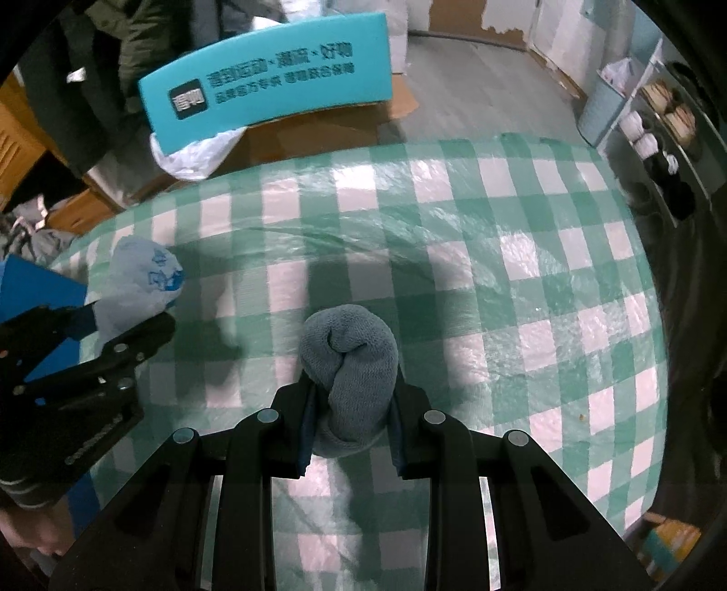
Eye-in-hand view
What's the distance between point [401, 134] and point [121, 248] (inches)? Reply in plain English.
Around 30.4 inches.
Estimate the distance that separates the rolled grey fluffy sock @ [346, 378] and point [344, 513]. [inches] Reply in plain English.
5.5 inches
Could you tell me how far apart point [455, 391] and point [323, 89] really are (inches)? Reply in plain English.
Somewhere around 14.5 inches.
Which lies at the greater depth: the rolled grey fluffy sock @ [346, 378] or point [366, 137]? Reply in plain English.
Looks like point [366, 137].
